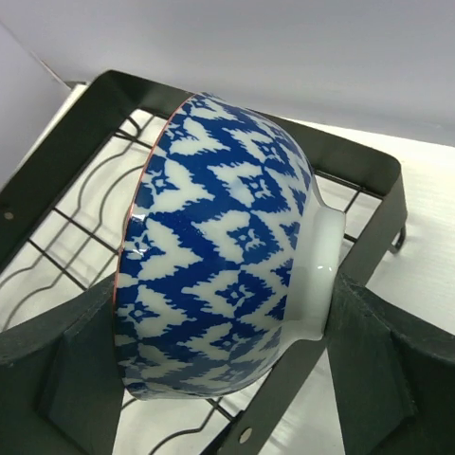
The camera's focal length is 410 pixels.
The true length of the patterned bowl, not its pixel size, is 9.2 centimetres.
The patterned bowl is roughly 6.4 centimetres across.
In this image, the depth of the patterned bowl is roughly 11.0 centimetres.
